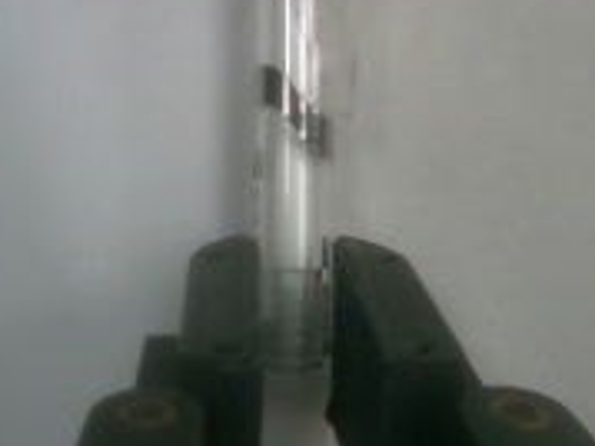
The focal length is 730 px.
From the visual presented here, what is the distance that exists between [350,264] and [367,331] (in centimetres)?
1.5

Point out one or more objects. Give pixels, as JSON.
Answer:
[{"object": "clear pen", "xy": [290, 128]}]

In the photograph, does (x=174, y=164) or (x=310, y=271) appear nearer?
(x=310, y=271)

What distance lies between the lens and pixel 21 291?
11.1cm

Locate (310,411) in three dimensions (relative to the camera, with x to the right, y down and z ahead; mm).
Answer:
(2, 24, 94)

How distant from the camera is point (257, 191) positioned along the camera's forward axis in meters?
0.10

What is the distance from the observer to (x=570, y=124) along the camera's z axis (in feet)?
0.42

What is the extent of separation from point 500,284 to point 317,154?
4.7 cm

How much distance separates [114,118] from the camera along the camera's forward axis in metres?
0.12

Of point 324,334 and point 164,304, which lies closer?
point 324,334

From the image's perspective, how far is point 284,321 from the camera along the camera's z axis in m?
0.09

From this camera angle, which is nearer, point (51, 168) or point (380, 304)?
point (380, 304)

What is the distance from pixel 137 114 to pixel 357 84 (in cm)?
3.6

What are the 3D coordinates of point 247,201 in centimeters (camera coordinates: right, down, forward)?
(-0.8, -0.3, 11.6)

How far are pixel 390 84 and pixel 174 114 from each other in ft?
0.12

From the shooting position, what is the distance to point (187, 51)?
0.12m

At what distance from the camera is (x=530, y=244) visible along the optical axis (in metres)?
0.13

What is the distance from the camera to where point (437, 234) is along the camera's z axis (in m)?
0.12
